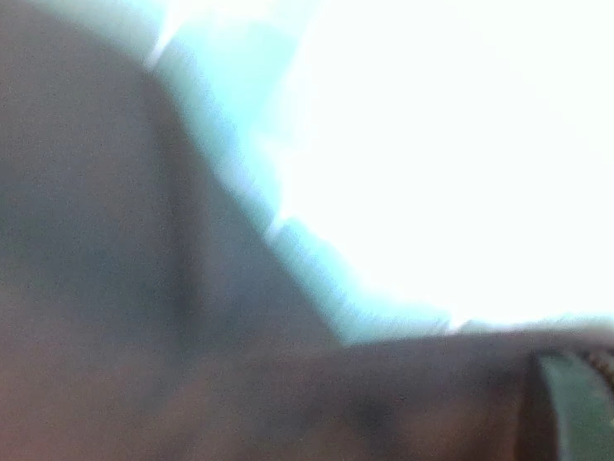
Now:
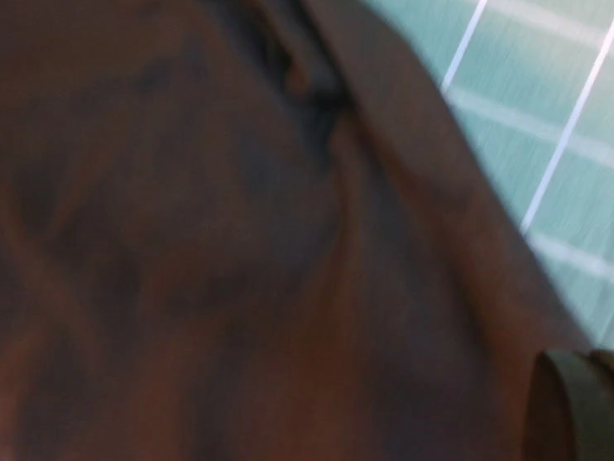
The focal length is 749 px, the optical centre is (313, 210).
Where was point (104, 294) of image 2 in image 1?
out of view
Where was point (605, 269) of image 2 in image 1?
out of view
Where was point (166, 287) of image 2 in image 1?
out of view
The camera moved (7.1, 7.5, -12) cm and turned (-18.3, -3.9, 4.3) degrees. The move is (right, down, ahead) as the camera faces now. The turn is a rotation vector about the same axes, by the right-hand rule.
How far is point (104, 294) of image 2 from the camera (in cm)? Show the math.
In image 1: out of view, so can't triangulate
Estimated depth ≈ 27.8 cm
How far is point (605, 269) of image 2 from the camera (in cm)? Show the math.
In image 1: out of view, so can't triangulate
Estimated depth ≈ 27.0 cm
